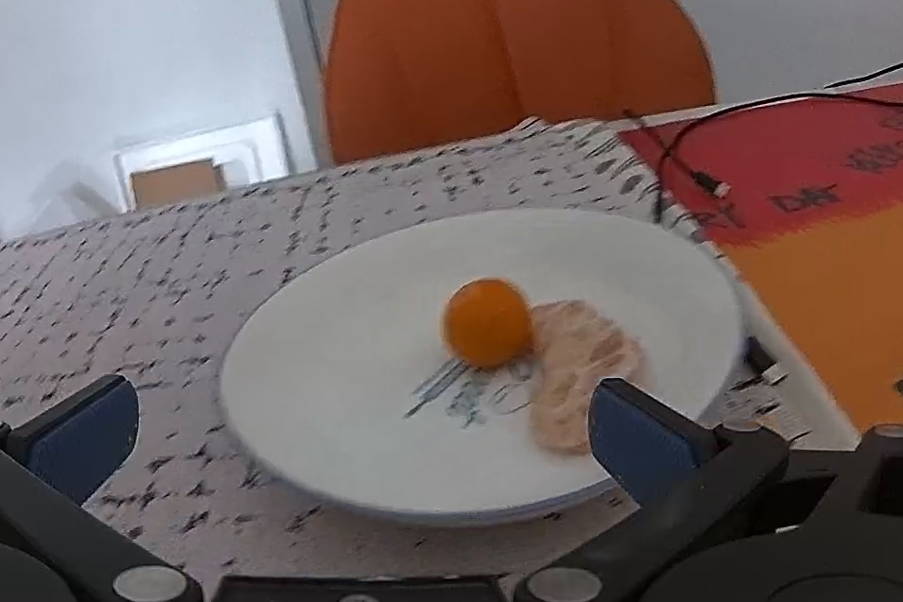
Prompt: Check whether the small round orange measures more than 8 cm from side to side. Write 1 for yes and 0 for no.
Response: 0

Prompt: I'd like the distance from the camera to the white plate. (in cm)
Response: Estimated at 29.4 cm.

